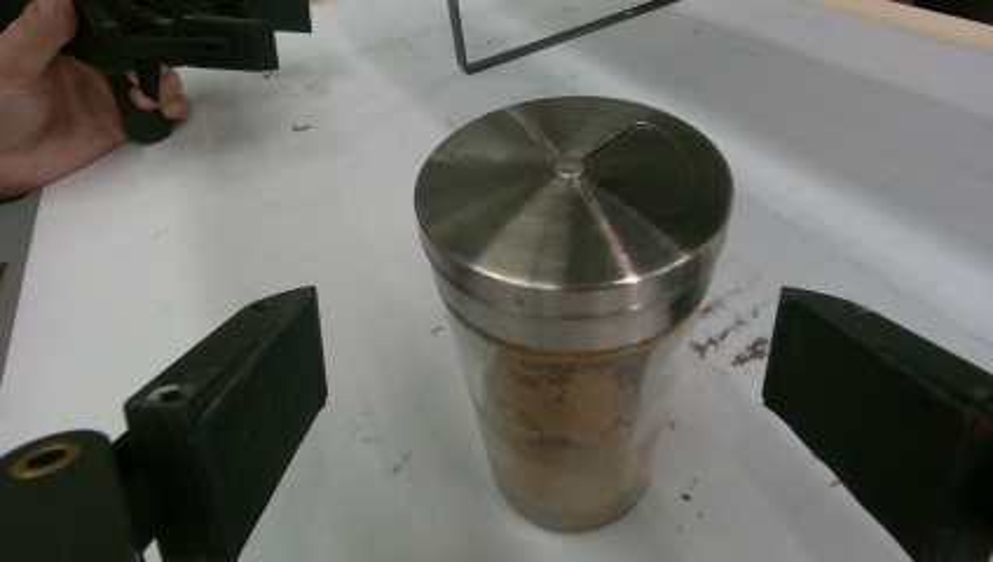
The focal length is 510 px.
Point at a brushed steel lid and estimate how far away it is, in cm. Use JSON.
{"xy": [574, 190], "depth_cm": 7.7}
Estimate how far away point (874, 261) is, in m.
0.190
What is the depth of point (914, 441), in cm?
6.7
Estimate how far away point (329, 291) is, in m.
0.210
